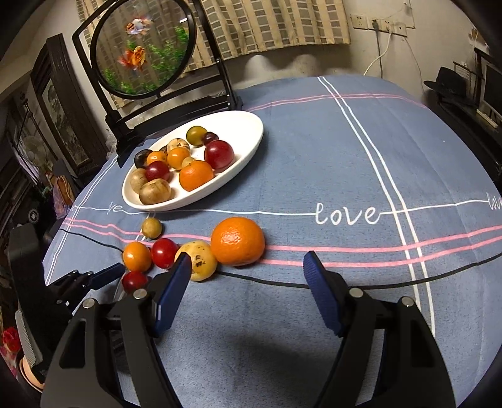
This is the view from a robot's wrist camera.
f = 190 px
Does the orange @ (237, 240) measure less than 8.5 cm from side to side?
yes
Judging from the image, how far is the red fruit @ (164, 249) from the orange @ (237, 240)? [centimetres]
8.3 cm
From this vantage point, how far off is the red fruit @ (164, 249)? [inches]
6.9 in
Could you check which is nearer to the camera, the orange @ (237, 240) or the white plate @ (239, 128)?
the orange
